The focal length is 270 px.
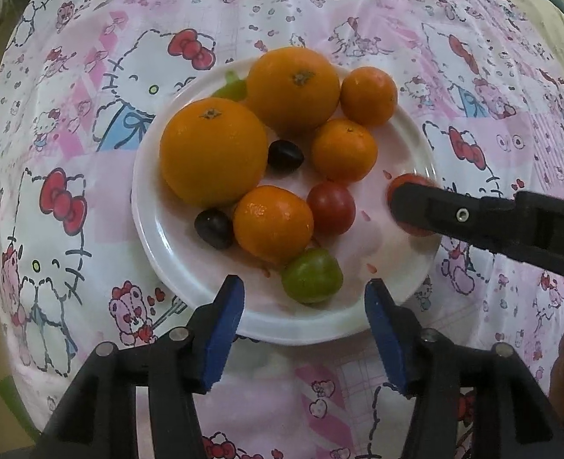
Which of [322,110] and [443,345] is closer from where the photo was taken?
[443,345]

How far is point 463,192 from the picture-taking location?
17.8 centimetres

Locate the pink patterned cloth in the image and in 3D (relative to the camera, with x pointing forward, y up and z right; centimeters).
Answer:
(345,2), at (21.4, 25.6, 6.6)

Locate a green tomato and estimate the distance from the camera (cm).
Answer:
(311, 275), 13.4 cm

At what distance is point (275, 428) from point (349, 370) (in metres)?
0.060

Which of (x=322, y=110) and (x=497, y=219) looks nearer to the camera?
(x=497, y=219)

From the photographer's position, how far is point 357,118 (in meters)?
0.160

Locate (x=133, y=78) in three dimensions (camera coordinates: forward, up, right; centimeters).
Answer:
(16.5, 11.8, -12.3)

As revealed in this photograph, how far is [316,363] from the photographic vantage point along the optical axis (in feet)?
0.485

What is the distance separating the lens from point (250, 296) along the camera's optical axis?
0.468ft

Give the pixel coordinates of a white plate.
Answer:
(414,141)

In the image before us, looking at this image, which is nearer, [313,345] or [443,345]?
[443,345]

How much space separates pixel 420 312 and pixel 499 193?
13.8 centimetres

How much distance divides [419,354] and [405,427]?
0.126 meters

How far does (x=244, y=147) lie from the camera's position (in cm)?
12.9

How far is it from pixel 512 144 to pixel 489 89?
77 mm

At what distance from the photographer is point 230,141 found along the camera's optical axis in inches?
4.90

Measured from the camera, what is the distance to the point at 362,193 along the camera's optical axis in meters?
0.178

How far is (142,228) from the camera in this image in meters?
0.130

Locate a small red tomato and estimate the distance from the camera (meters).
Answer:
(330,207), 0.146 meters

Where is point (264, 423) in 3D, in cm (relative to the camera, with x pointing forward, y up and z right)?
(13.2, -11.8, -1.3)
